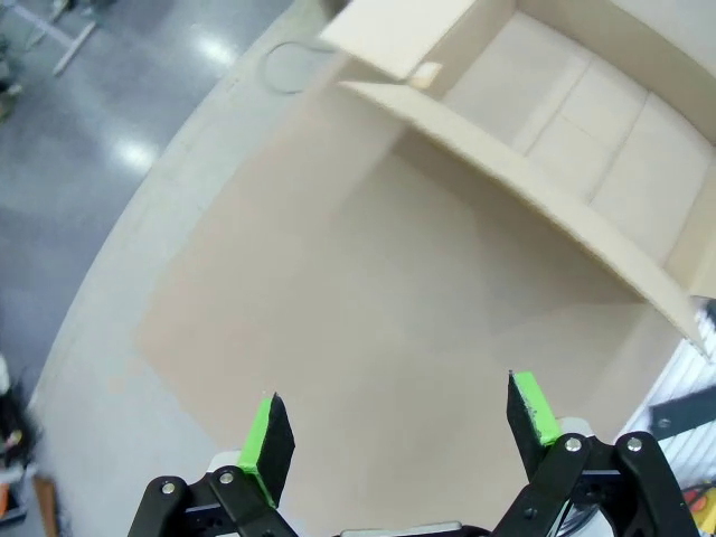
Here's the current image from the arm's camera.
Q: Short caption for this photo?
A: Open cardboard box near a robot gripper
Q: How far off is the point at 36,414 from the point at 78,233? (Unit: cm) Return JSON.
A: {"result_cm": 112}
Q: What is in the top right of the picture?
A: It is an open cardboard box with its flaps folded out.
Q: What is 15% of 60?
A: 15% of 60 is 9.
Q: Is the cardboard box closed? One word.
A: No
Q: I want the one farther from the camera, the point at 112,458 or the point at 401,503. Return JSON.
A: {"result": "point at 112,458"}
Q: What's the spatial distance between the point at 264,24 and the point at 401,503? (Unit: cm) Return JSON.
A: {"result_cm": 197}
Q: What's the distance between the box at 582,124 and the point at 112,458? (Unit: cm) Return JSON.
A: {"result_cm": 212}
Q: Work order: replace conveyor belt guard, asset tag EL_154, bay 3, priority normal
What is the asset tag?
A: EL_154
